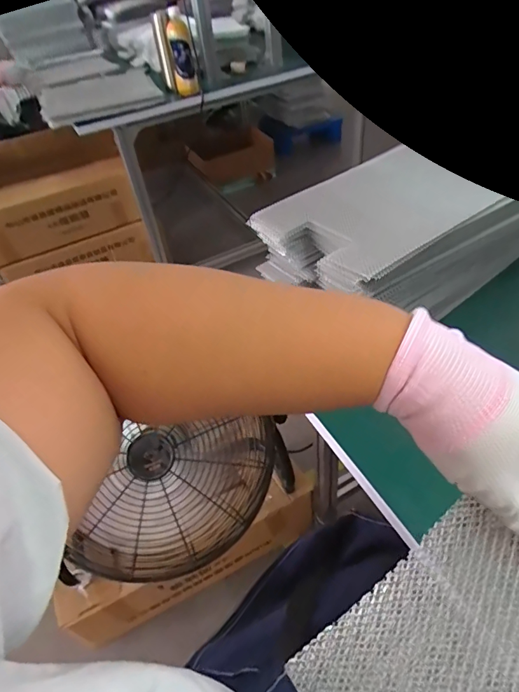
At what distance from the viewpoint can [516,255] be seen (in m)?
0.610

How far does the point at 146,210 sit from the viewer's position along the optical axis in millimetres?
1588

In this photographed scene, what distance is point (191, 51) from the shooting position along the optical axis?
1378 millimetres

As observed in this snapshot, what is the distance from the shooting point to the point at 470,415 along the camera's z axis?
0.660 feet

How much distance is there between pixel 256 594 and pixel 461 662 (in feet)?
0.965

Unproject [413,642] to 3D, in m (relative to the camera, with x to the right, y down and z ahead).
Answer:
(0.089, 0.170, 0.251)

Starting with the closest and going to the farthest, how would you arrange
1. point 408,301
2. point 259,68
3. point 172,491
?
1. point 408,301
2. point 172,491
3. point 259,68

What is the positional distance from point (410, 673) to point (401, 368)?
6.96 inches

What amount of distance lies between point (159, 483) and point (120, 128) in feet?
4.133

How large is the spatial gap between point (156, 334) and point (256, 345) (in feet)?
0.194

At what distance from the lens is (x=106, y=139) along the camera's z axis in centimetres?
171.0

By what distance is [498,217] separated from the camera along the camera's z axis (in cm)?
50.6

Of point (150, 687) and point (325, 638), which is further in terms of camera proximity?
point (325, 638)

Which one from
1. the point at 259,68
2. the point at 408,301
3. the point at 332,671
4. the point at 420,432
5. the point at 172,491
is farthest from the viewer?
the point at 259,68

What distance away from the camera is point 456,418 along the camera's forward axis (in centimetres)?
20.3

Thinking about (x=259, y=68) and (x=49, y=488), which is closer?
(x=49, y=488)

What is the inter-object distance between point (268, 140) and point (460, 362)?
2729mm

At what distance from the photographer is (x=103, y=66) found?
195.2 centimetres

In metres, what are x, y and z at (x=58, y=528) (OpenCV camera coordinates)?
(-0.077, 0.069, 0.166)

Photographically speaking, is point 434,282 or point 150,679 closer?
point 150,679

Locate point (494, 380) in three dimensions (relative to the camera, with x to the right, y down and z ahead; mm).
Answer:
(113, 16, 210)

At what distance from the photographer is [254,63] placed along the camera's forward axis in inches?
60.69

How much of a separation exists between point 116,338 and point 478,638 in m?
0.251
